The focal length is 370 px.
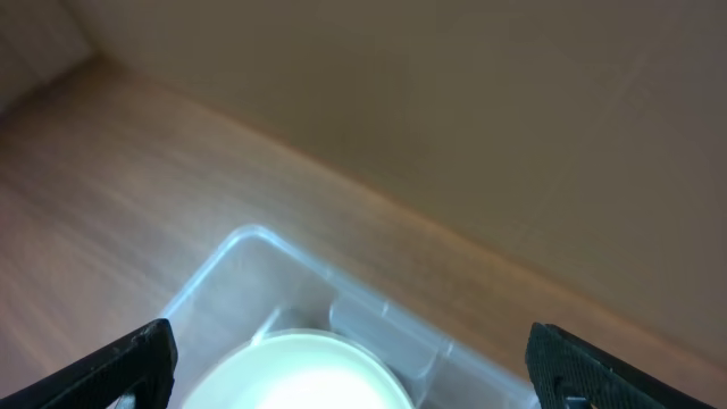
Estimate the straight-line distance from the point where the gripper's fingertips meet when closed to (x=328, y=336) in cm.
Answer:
22.6

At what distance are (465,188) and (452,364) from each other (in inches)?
6.84

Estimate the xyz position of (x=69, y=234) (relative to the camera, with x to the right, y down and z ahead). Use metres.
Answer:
(-0.373, 0.040, 0.469)

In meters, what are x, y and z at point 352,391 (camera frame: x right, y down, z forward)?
(-0.006, 0.159, 0.309)

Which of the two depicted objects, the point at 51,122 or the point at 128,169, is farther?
the point at 51,122

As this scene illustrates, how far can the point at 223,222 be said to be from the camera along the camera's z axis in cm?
46.8

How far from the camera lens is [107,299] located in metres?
0.418

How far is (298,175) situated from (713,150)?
41.0 cm

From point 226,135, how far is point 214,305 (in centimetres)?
26.2

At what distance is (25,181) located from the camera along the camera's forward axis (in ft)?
1.715

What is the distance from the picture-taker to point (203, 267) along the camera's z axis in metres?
0.433

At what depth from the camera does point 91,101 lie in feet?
2.010

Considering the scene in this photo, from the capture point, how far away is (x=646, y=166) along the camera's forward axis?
0.244 metres

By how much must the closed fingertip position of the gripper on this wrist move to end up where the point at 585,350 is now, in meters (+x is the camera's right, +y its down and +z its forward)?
(0.046, -0.005, -0.020)

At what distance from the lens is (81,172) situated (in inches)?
20.75

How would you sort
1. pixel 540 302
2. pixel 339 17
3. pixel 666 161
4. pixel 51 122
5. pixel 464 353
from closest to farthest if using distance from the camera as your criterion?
pixel 666 161 → pixel 339 17 → pixel 464 353 → pixel 540 302 → pixel 51 122

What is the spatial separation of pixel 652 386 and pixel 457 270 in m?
0.361

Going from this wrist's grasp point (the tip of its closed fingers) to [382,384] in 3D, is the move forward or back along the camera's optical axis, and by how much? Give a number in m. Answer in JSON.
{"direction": "forward", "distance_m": 0.191}

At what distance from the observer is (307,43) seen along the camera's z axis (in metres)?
0.352

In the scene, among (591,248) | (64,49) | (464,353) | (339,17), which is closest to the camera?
(339,17)

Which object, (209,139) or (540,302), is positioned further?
(209,139)

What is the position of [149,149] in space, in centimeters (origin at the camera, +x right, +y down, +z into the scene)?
(-31.4, -8.0, 54.6)

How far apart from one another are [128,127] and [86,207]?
0.148 metres

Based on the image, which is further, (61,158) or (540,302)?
(61,158)

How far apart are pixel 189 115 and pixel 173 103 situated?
45 millimetres

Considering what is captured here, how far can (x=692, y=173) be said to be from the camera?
231 millimetres

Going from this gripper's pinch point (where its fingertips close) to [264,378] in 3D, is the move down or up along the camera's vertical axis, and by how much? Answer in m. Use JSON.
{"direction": "down", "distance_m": 0.118}
